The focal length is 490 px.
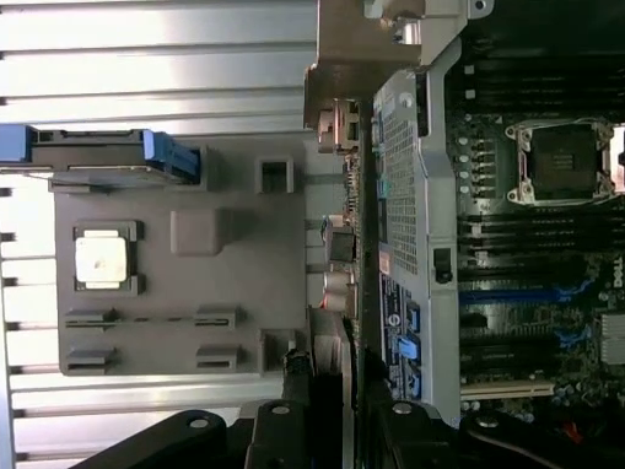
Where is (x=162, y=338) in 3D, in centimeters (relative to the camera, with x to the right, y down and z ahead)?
(-13.3, 9.2, 42.9)

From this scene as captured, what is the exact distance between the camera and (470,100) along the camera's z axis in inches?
15.88

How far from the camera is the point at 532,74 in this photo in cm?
41.4

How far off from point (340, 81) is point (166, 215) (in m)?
0.326

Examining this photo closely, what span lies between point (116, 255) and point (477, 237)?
1.014 ft

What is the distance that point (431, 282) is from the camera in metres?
0.271

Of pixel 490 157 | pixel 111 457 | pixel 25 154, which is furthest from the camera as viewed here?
pixel 490 157

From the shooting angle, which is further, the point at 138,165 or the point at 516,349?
the point at 516,349

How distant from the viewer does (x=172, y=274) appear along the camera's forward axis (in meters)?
0.427

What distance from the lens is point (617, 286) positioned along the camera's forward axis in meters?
0.428

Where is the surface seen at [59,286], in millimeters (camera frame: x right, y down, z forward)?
(-221, 46, 421)

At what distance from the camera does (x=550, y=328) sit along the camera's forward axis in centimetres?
42.8

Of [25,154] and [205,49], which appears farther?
[205,49]

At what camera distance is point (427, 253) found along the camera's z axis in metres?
0.270

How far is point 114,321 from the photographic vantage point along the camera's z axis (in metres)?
0.414

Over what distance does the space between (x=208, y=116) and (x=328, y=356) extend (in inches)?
13.14

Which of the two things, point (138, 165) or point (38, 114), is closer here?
point (138, 165)

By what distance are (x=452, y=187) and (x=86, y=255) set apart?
0.305m

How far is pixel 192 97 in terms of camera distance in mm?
426

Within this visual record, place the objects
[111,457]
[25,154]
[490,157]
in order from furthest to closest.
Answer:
[490,157], [25,154], [111,457]

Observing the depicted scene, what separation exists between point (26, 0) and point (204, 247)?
0.316m

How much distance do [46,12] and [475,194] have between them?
1.350 feet

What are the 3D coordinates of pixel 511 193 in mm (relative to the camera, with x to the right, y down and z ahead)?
(173, -36, 419)
